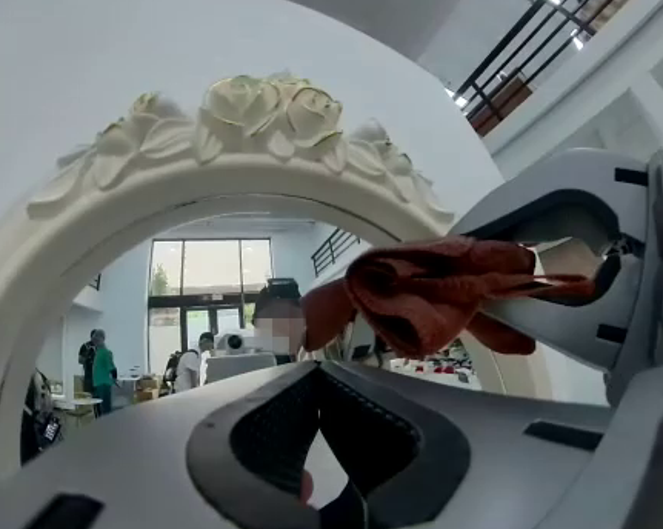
**Question:** Let me know the depth of the cloth at column 434, row 297. No need to be exact.
**Answer:** 96 mm

**Question:** Where along the depth axis is the surface at column 246, row 206, counting from the camera? No need to be exact.
**Answer:** 170 mm

**Question:** How distant is the cloth at column 434, row 297 from the surface at column 220, row 191? No need to be exact.
**Answer:** 143 mm

**Question:** what is distance of the surface at column 522, row 345 to the camera
No need to be exact.
**Answer:** 100 mm

**Question:** Which has more distance from the camera: the surface at column 391, row 205 or the surface at column 220, row 191?
**Answer:** the surface at column 391, row 205

